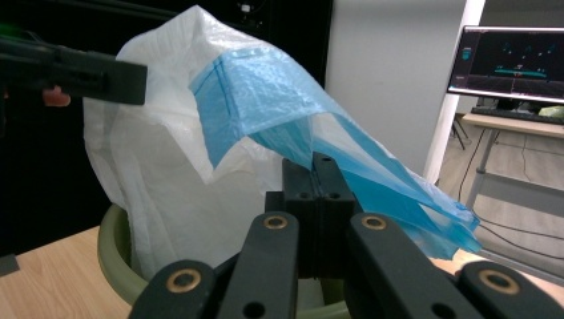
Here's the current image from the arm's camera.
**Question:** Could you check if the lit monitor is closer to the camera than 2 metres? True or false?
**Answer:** true

